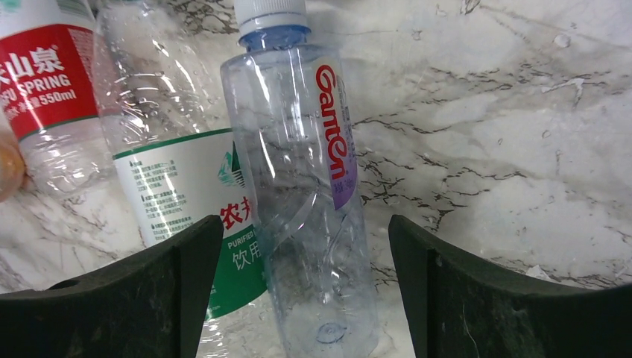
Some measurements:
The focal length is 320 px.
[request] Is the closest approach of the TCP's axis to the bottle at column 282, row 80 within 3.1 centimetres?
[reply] No.
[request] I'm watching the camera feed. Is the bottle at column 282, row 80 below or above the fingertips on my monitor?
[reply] Above.
